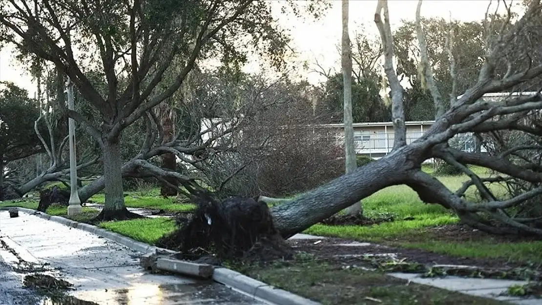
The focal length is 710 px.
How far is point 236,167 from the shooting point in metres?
24.4

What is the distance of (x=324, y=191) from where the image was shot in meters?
13.9

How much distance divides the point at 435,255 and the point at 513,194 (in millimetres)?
4536

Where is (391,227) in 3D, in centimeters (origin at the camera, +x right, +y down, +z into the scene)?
(269, 167, 1582)

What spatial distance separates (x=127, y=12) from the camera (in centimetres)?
1986

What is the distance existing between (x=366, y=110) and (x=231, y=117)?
33.4 meters

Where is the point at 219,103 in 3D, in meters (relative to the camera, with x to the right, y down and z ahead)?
(-2.10, -2.01, 29.33)

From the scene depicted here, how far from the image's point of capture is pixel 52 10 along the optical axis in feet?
68.6

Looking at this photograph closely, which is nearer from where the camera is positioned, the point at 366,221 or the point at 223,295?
the point at 223,295

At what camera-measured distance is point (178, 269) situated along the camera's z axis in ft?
37.9

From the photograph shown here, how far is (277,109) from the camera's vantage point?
2633 cm

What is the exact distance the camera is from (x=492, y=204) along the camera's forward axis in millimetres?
12828

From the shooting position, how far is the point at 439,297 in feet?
25.7

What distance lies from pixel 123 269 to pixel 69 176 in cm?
2866

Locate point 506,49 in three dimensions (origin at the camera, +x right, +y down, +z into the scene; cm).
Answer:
(499, -220, 1512)

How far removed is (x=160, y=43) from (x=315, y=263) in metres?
11.5

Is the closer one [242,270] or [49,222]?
[242,270]

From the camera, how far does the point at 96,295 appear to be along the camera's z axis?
32.7ft

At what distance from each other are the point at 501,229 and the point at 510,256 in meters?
2.99

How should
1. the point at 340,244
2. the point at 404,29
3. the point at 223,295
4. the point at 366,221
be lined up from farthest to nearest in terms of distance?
the point at 404,29 → the point at 366,221 → the point at 340,244 → the point at 223,295

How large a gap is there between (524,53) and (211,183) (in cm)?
1276

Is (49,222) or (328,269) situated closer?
(328,269)

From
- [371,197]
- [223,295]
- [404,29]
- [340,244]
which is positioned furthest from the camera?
[404,29]
